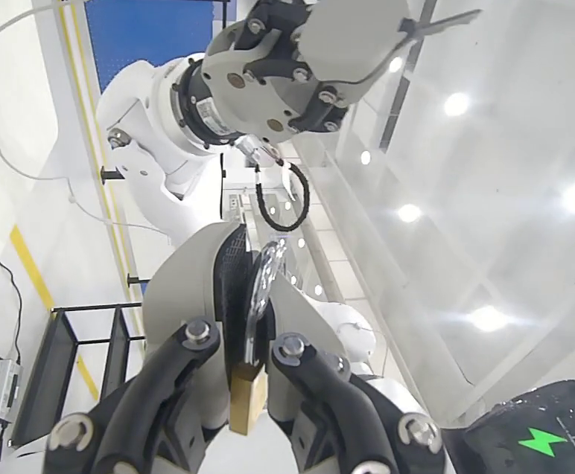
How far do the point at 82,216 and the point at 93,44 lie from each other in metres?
1.299

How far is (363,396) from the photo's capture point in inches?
3.07

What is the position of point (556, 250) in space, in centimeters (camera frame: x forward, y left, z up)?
(365.7, -264.6, -13.4)

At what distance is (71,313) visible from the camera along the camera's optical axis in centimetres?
239.1

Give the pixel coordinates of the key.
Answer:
[445, 21]

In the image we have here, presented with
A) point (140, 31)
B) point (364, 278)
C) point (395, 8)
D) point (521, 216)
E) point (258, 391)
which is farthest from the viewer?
point (364, 278)

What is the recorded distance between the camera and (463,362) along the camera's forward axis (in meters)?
4.647

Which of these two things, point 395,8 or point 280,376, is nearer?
point 280,376

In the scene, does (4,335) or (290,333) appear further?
(4,335)

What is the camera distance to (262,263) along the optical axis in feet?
0.395

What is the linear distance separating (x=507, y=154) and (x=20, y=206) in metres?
4.546

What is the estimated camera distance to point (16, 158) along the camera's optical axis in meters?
0.447

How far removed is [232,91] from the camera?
0.225m

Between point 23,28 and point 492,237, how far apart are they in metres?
4.664

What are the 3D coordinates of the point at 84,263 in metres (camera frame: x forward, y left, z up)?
(2.802, 1.682, -0.218)

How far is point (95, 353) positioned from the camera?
2882 millimetres

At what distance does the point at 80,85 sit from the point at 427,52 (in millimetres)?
4096

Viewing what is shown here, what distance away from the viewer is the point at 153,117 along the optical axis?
29.0cm
